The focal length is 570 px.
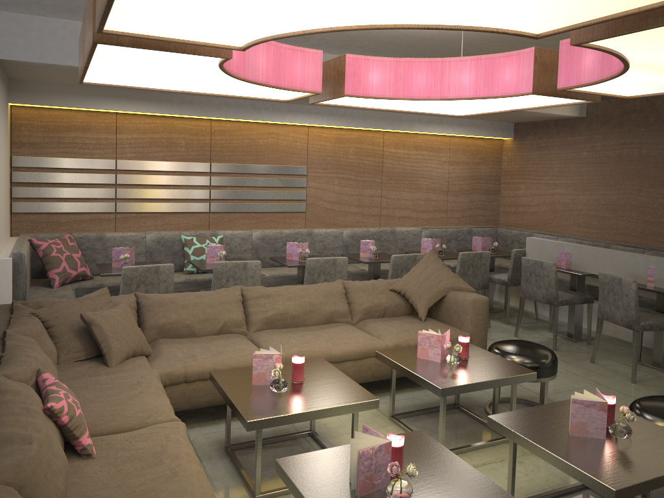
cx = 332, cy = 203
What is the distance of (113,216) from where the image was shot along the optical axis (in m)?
5.47

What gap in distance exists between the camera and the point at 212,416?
11.3 feet

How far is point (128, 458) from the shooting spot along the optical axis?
215 centimetres

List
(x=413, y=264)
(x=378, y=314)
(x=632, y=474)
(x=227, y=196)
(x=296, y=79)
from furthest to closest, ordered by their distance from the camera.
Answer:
(x=227, y=196), (x=413, y=264), (x=378, y=314), (x=296, y=79), (x=632, y=474)

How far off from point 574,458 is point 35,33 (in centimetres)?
407

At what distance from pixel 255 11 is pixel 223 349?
243cm

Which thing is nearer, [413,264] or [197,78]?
[197,78]

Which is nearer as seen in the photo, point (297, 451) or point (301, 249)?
point (297, 451)

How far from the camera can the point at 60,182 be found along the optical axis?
17.2ft

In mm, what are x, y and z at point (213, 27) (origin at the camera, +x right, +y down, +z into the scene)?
(-351, -520, 1692)

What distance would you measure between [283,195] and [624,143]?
3602mm

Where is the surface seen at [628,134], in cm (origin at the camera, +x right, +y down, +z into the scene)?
(304, -71, 588)

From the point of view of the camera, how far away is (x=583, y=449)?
2.30 meters

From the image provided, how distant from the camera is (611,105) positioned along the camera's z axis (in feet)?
19.9

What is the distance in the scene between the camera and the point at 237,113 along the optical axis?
18.8 feet

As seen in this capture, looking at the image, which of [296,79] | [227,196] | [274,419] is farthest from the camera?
[227,196]

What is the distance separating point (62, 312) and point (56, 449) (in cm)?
151

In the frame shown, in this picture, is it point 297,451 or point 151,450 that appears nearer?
point 151,450

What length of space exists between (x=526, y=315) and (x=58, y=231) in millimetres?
4807

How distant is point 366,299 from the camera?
167 inches

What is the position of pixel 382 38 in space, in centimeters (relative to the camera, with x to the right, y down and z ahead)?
(38, -124, 432)

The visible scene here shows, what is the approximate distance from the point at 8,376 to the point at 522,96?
2661mm

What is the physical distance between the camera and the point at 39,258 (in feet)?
15.6
